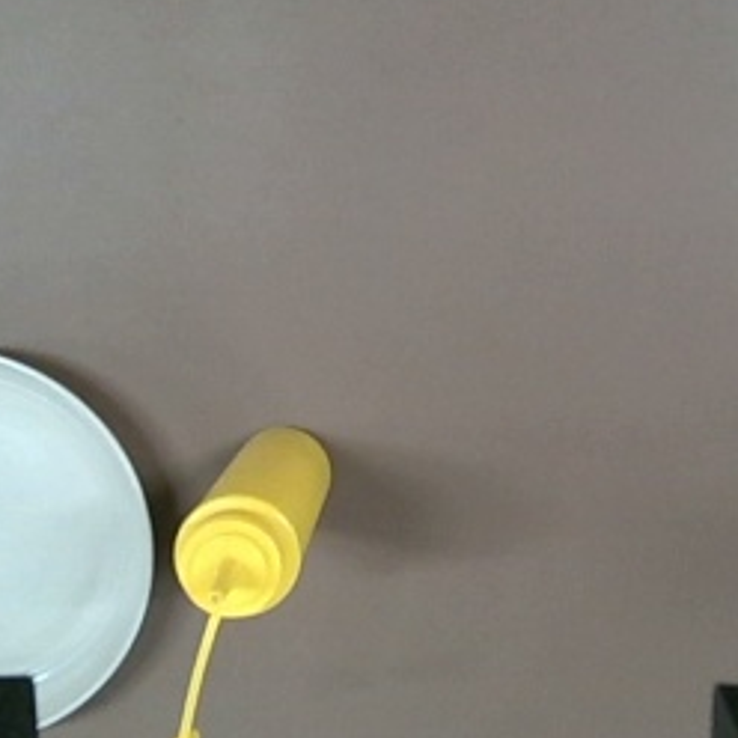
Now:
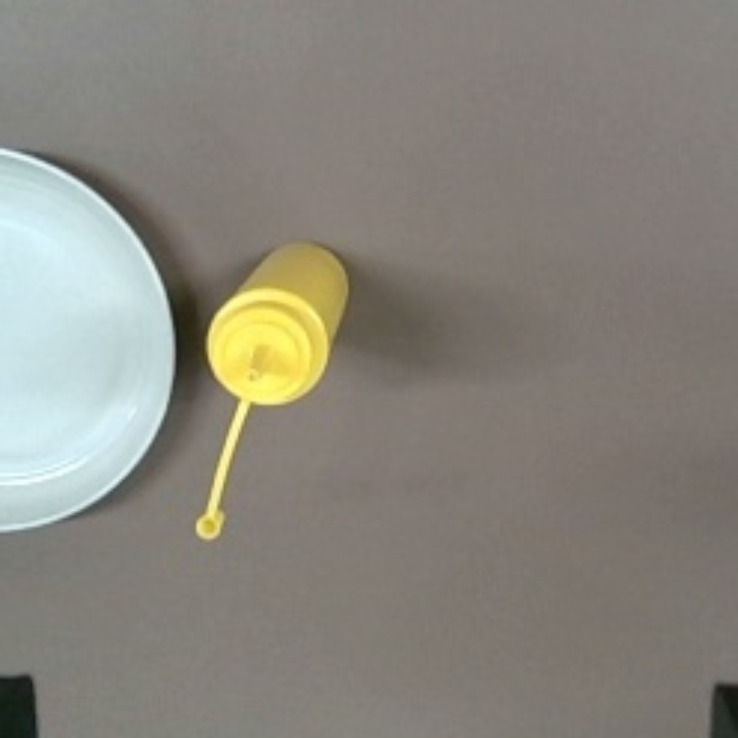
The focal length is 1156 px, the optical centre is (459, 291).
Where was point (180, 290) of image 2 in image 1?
[156, 482]
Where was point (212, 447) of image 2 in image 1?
[197, 644]
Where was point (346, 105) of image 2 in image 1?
[320, 285]
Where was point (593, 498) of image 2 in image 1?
[598, 679]
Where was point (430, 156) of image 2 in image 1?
[407, 332]
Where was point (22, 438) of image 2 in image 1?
out of view
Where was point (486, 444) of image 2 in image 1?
[482, 627]
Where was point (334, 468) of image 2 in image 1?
[325, 660]
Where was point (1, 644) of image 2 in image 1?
out of view
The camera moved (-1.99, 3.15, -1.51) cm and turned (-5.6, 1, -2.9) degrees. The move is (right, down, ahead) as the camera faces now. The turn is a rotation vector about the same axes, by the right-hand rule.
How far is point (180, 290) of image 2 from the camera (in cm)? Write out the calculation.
In image 1: (156, 482)
Lens distortion: small
Without the rotation = (156, 482) rotated by (5.6, -1, 2.9) degrees = (131, 352)
Shift in y = 352 - 290 = 62 px
Pixels from centre = 352 - 291 = 61 px
Depth = (focal length · move down - pixels from centre · move ahead) / shift = (1156 · 3.15 - 61 · (-1.51)) / 62 = (3641.4 - (-92.11)) / 62 = 3733.51 / 62 = 60.2 cm
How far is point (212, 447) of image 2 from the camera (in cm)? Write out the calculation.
In image 1: (197, 644)
Lens distortion: small
Without the rotation = (197, 644) rotated by (5.6, -1, 2.9) degrees = (168, 511)
Shift in y = 511 - 447 = 64 px
Pixels from centre = 511 - 291 = 220 px
Depth = (focal length · move down - pixels from centre · move ahead) / shift = (1156 · 3.15 - 220 · (-1.51)) / 64 = (3641.4 - (-332.2)) / 64 = 3973.6 / 64 = 62.1 cm
